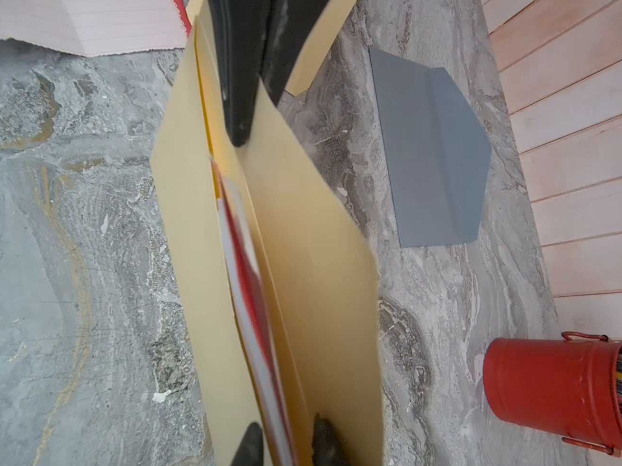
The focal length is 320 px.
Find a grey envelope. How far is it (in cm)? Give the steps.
Pixel: (436, 140)
Edges: (425, 66), (452, 243)
Apparent size = √((452 - 425)² + (243 - 66)²) = 179 px
Physical size ≈ 22.1 cm
Depth = focal length · physical size / apparent size = 320 · 22.1 / 179 = 39.5 cm
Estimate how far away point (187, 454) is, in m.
0.216
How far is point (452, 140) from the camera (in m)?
0.424
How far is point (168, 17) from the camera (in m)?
0.256
